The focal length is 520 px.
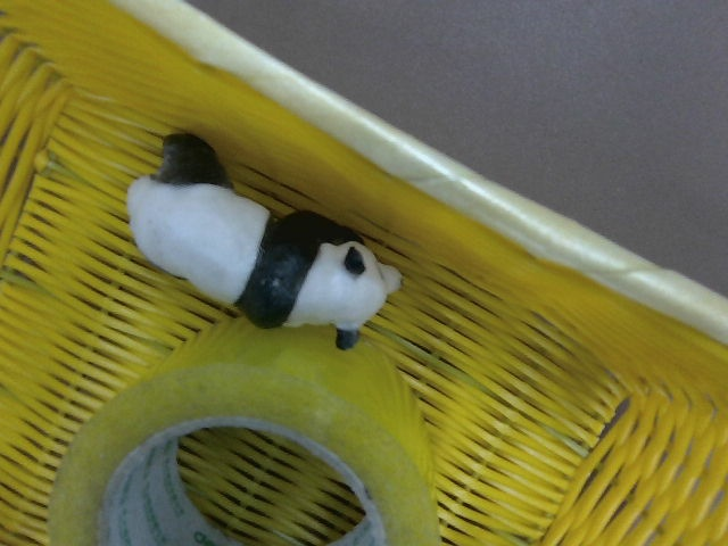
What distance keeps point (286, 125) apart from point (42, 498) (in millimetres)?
170

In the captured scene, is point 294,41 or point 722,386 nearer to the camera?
point 722,386

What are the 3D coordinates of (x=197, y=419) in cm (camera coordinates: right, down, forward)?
(-4.4, 3.9, 13.8)

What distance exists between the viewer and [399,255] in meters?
0.176

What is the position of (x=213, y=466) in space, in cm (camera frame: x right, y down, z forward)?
(-5.6, 7.3, 19.5)

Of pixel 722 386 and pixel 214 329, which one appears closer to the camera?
pixel 722 386

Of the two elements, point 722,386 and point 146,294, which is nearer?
point 722,386

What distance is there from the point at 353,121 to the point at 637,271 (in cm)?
6.9

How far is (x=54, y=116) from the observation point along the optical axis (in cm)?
17.0

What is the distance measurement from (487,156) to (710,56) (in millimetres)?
80

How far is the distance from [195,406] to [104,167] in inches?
3.53

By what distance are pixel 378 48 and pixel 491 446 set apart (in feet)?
0.469

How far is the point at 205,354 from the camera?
148 millimetres

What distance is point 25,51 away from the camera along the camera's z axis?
152mm

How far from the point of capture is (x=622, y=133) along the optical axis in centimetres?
17.9

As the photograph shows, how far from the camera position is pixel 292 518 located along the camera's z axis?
0.199 metres

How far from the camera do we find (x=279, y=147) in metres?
0.142

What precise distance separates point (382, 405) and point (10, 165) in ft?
0.462

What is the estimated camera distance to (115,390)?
188mm

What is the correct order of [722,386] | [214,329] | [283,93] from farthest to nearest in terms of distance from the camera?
[214,329] → [722,386] → [283,93]

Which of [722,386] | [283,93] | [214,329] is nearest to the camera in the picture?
[283,93]

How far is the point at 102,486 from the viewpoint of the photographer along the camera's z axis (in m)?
0.145

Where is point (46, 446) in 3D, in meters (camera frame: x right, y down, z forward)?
(-0.116, 0.064, 0.190)
